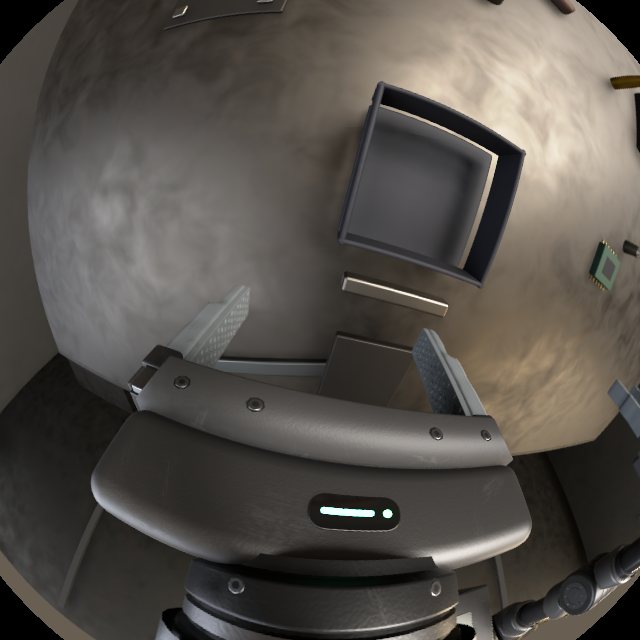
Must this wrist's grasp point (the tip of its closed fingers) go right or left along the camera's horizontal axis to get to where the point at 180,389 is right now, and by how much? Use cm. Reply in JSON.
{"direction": "left", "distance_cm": 4.6}

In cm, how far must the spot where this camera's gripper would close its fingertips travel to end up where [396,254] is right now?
6.2

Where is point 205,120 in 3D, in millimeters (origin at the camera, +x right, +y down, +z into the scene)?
(-106, -185, 159)

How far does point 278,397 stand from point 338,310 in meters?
0.190

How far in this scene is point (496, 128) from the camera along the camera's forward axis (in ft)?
0.458

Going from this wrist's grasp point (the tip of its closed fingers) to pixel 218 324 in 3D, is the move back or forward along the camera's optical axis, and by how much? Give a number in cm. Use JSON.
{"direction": "back", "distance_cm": 4.8}

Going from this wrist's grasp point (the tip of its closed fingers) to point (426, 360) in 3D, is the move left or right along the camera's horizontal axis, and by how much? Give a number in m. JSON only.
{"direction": "right", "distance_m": 0.052}

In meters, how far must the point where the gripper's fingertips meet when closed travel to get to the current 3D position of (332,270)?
0.088

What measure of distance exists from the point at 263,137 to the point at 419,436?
233 mm

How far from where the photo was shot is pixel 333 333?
0.854 ft

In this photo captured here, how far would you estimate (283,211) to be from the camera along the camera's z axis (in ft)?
0.665

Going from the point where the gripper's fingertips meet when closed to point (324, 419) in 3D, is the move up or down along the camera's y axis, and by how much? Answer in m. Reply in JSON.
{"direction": "down", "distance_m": 0.024}

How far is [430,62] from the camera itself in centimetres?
11.7

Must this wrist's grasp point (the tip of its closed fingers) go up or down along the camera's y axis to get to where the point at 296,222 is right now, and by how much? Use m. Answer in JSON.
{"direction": "up", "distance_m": 0.087}

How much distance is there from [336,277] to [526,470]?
1979mm

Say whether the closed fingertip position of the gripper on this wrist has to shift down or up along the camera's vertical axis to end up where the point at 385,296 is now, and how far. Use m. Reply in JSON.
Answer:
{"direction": "up", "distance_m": 0.019}

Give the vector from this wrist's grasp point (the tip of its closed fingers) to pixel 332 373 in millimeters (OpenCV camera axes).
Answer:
(2, 51, 83)

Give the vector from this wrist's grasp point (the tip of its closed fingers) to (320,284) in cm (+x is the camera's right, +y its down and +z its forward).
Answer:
(-1.0, -3.5, 8.2)

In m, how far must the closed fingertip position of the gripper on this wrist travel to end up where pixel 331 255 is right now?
0.090

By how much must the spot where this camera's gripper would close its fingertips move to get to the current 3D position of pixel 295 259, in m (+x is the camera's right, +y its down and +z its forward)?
(-0.033, -0.057, 0.072)
